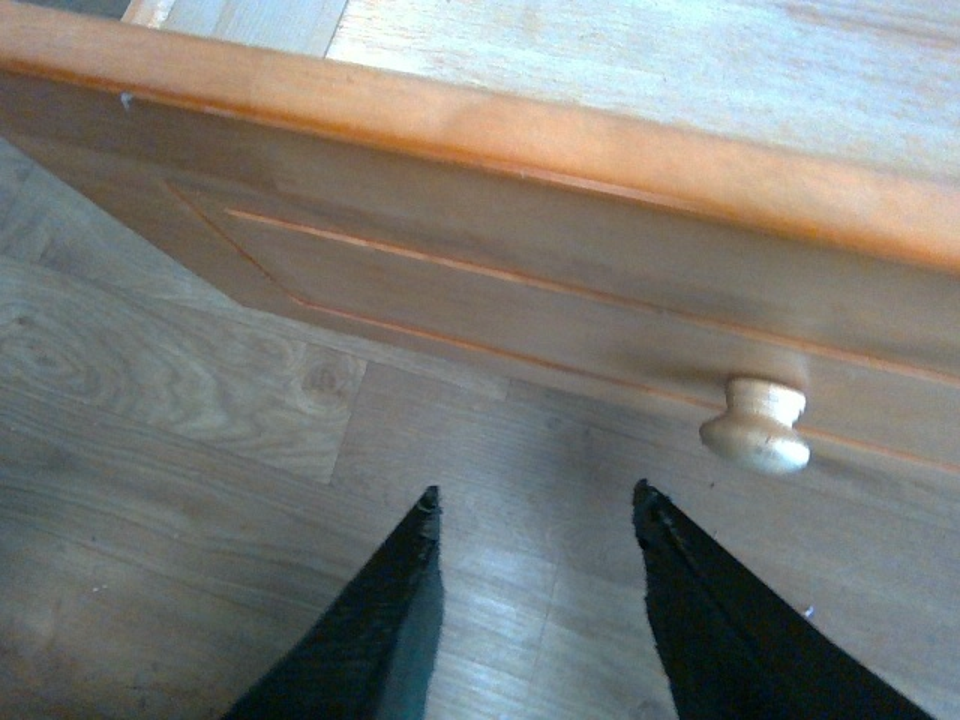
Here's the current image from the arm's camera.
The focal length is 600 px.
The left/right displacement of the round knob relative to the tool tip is 6 cm to the right.
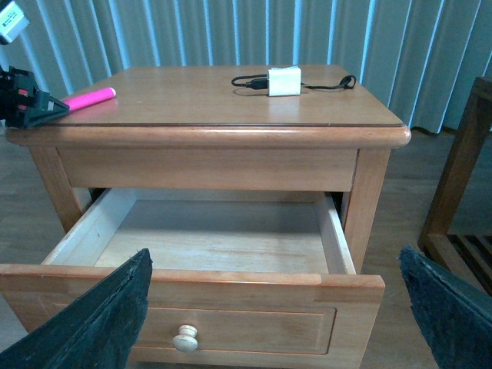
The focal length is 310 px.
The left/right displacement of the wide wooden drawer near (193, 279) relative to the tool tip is 6 cm to the left.
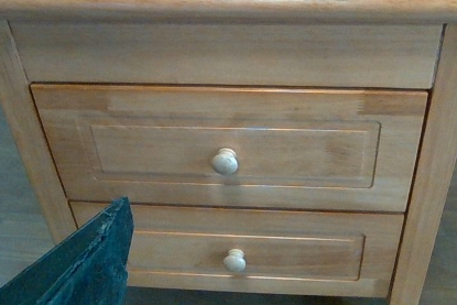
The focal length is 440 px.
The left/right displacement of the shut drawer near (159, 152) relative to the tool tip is 12 cm to the left.
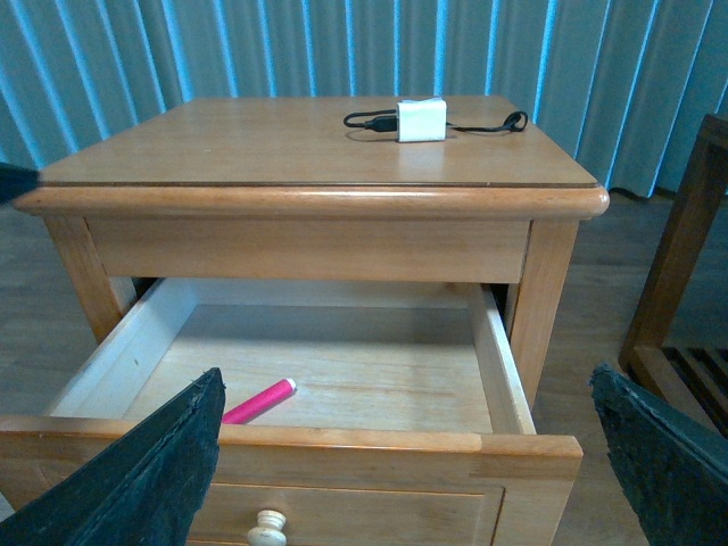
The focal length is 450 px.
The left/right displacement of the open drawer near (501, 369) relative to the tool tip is 10 cm to the right.
